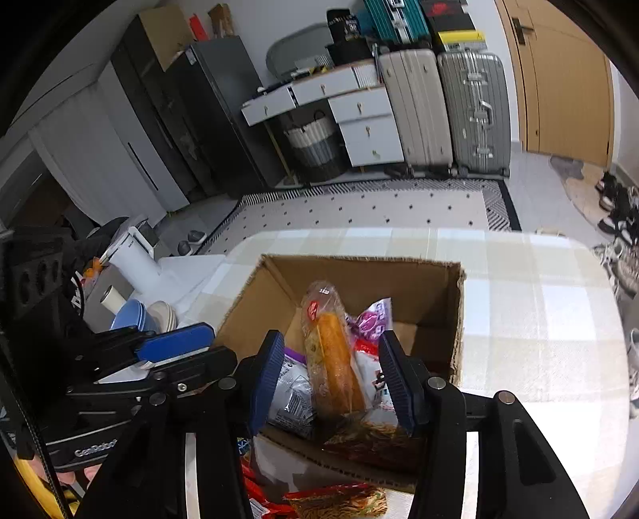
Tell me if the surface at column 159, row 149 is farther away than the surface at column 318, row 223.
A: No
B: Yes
B: Yes
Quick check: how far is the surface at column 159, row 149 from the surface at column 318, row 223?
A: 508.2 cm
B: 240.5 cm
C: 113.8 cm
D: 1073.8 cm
B: 240.5 cm
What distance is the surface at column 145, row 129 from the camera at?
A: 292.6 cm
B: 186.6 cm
B: 186.6 cm
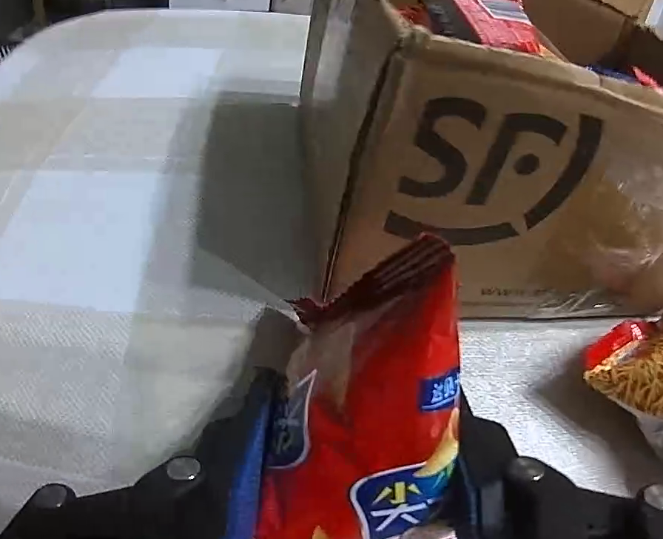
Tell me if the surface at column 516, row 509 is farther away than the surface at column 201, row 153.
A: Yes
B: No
B: No
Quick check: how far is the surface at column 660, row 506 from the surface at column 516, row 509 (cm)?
2.8 cm.
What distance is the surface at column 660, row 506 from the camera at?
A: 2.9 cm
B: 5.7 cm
B: 5.7 cm
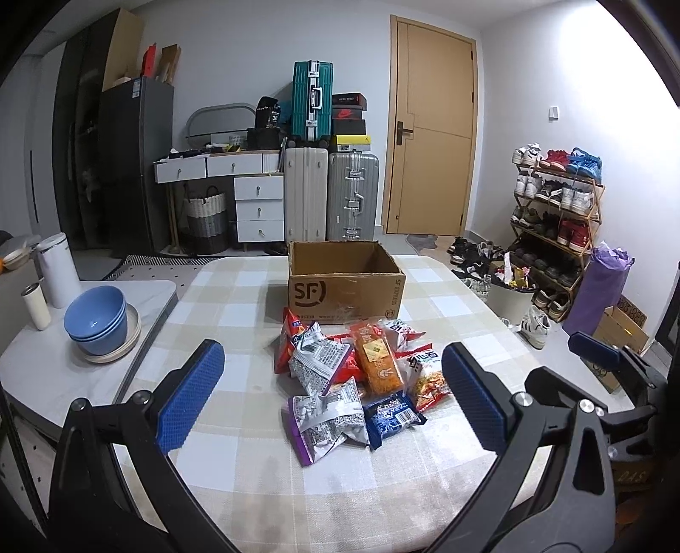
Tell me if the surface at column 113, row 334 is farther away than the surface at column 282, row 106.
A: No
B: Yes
A: No
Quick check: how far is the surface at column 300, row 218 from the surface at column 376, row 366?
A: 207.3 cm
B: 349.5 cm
A: 207.3 cm
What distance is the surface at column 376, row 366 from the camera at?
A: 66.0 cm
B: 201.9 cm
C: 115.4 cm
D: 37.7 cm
D: 37.7 cm
